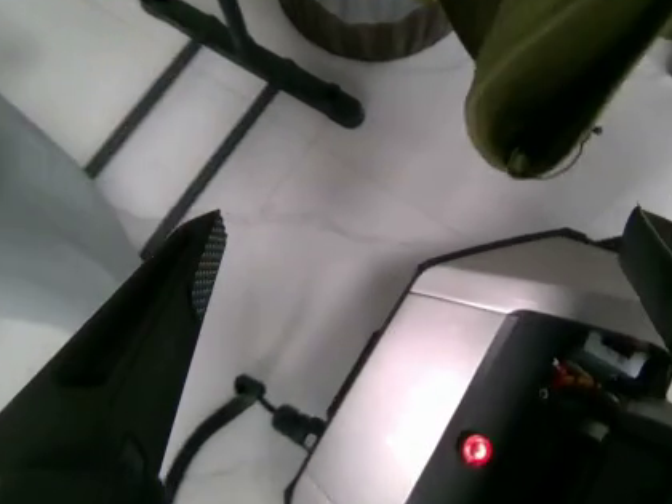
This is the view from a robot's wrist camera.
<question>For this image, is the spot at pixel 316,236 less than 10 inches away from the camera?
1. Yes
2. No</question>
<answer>2</answer>
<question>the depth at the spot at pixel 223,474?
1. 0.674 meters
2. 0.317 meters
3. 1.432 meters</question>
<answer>1</answer>
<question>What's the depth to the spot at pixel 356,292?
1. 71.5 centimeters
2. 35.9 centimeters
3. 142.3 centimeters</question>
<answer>1</answer>
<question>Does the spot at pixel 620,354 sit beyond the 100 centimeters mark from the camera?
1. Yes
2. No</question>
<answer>2</answer>
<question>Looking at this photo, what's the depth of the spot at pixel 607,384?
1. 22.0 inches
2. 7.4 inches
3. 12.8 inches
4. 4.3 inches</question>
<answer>1</answer>
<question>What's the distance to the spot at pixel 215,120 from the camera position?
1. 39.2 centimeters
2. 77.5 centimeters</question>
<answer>2</answer>
